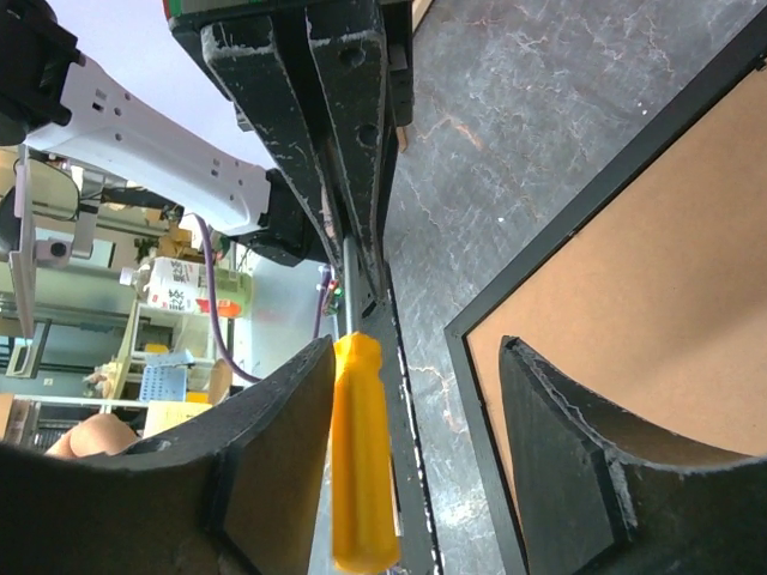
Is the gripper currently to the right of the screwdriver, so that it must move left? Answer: Yes
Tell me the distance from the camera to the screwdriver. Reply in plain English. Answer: The depth is 12.5 cm.
